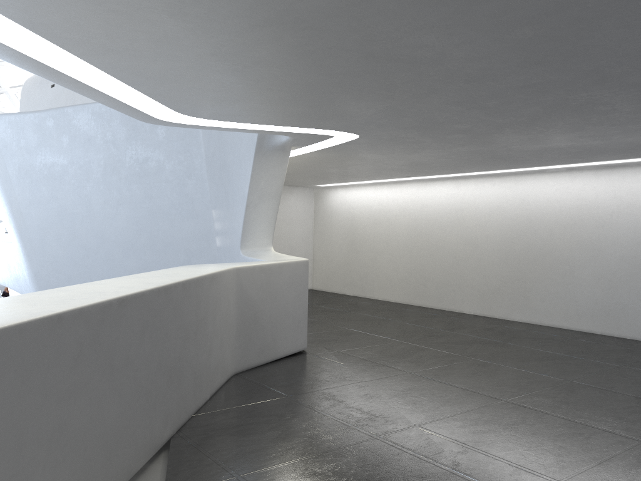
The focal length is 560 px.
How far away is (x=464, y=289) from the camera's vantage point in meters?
15.7

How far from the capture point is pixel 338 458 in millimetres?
5524

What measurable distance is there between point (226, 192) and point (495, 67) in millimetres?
8233

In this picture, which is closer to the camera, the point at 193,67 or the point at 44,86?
the point at 193,67

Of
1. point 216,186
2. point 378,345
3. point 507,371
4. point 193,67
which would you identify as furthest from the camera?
point 216,186

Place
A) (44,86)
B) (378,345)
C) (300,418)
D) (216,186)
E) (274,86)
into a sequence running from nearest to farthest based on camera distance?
(274,86) → (300,418) → (378,345) → (216,186) → (44,86)

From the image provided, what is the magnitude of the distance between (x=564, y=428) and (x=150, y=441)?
4.66 metres

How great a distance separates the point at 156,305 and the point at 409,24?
11.4 feet

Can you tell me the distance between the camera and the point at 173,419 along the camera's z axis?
19.8ft

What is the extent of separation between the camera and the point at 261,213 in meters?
11.7

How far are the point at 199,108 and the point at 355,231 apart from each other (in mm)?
12679

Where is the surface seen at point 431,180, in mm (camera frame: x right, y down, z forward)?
(3324, -1807, 16606)

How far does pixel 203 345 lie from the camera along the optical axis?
7059 millimetres

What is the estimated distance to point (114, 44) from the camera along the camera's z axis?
180 inches

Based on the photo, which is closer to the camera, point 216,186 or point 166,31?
point 166,31

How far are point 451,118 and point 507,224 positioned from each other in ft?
25.0

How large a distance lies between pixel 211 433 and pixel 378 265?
1270cm

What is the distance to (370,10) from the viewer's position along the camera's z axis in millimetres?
3986

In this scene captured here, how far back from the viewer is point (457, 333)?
12.5 meters

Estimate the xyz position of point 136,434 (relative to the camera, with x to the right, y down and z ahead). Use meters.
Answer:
(-1.69, 1.78, 5.09)

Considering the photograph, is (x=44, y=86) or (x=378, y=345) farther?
(x=44, y=86)

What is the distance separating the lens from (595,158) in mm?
11437

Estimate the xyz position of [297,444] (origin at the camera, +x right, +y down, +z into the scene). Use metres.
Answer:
(-0.25, 2.15, 5.85)
